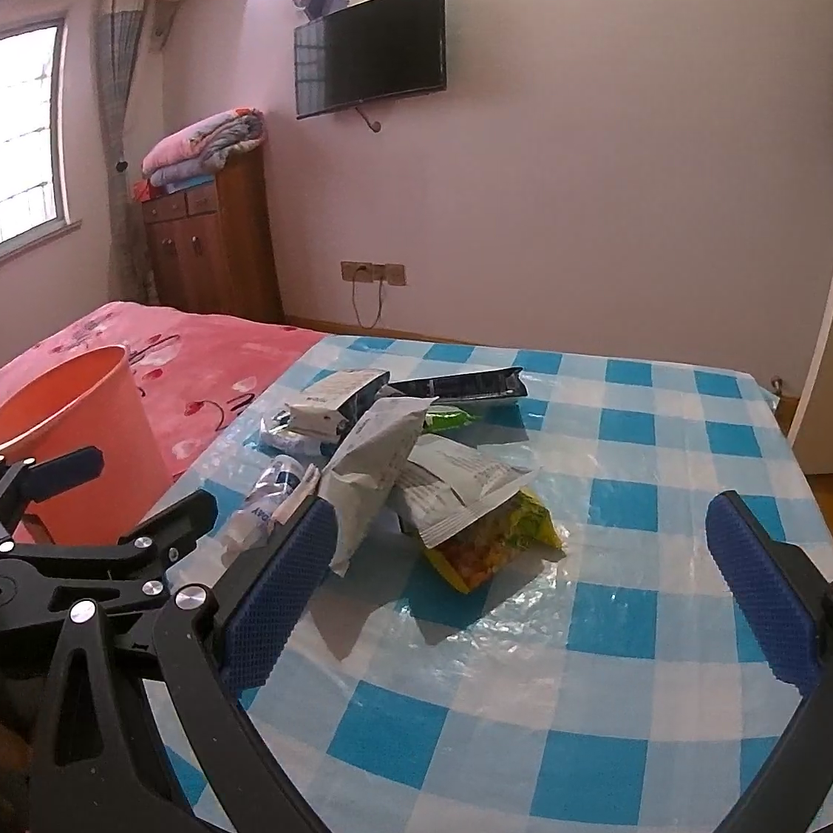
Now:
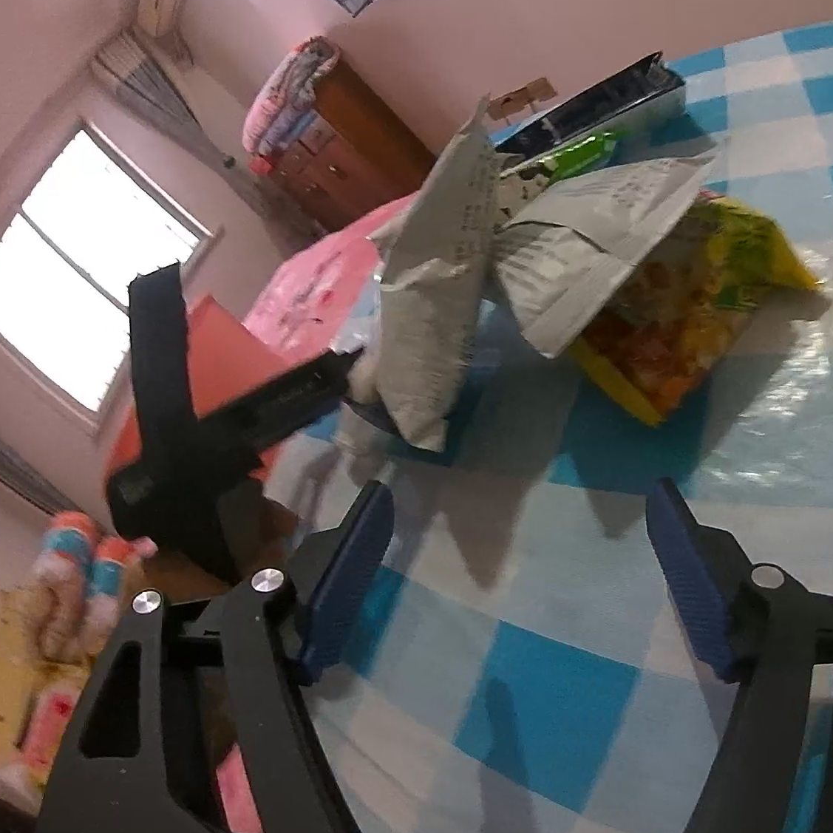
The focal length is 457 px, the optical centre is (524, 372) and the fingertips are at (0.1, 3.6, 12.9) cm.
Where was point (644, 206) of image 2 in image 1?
[489, 487]
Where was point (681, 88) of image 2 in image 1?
[523, 396]
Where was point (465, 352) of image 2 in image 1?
[366, 530]
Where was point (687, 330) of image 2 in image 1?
[490, 552]
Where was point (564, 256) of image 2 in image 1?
[444, 500]
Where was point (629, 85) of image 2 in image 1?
[492, 381]
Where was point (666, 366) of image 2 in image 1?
[476, 567]
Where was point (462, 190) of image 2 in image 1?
[396, 442]
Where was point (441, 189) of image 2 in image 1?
[388, 438]
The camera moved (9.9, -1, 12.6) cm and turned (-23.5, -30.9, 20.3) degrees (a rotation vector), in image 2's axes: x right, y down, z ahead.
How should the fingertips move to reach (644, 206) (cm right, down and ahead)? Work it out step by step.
In image 1: (489, 487)
Lens distortion: too large to triangulate
Depth ~ 14.3 cm
Right of the camera ~ 4.0 cm
Down from the camera ~ -5.6 cm
From the fingertips = (right, down, depth) - fingertips = (4.0, -5.6, 14.3) - (0.1, 3.6, 12.9) = (3.9, -9.2, 1.4) cm
Between the fingers? no
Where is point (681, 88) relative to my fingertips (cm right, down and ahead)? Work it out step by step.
In image 1: (523, 396)
Lens distortion: too large to triangulate
Depth ~ 23.0 cm
Right of the camera ~ 9.7 cm
Down from the camera ~ -17.5 cm
From the fingertips = (right, down, depth) - fingertips = (9.7, -17.5, 23.0) - (0.1, 3.6, 12.9) = (9.6, -21.1, 10.1) cm
Between the fingers? no
